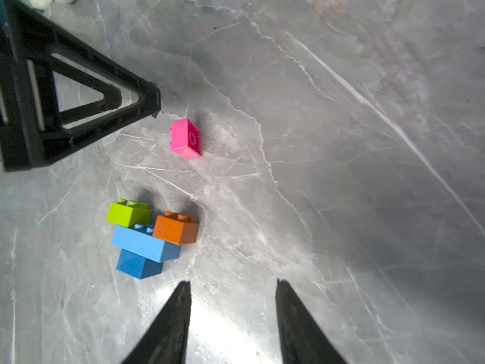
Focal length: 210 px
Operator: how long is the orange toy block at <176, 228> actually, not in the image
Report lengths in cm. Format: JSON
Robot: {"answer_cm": 4.3}
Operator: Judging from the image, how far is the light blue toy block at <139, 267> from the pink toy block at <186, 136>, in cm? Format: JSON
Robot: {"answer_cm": 12.8}
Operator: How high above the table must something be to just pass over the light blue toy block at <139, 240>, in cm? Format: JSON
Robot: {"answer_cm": 3.2}
